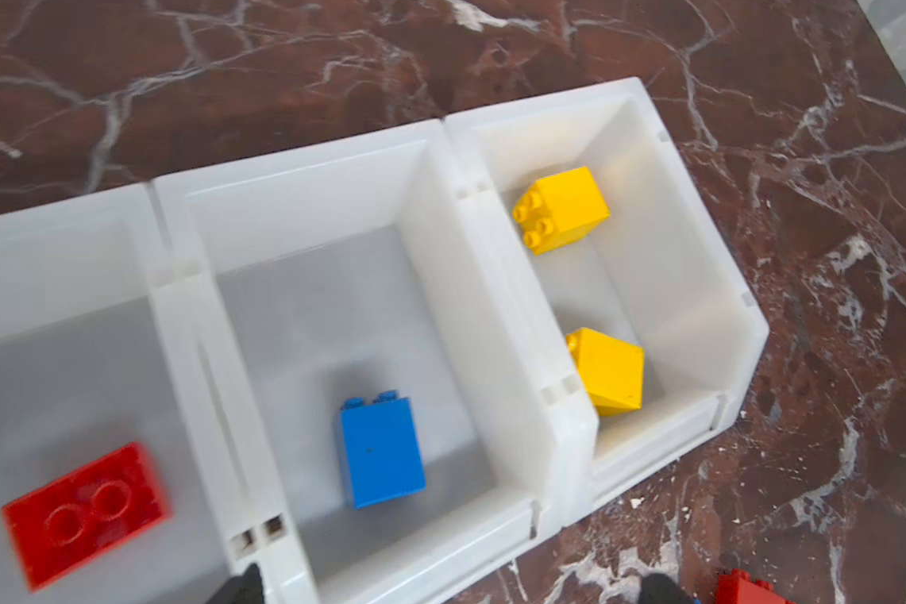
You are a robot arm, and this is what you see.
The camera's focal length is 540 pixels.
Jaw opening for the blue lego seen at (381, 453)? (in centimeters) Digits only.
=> 3
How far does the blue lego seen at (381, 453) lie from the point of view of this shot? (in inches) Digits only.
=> 9
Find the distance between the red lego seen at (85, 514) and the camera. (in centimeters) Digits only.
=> 20
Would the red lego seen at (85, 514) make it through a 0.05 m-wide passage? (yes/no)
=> Yes.
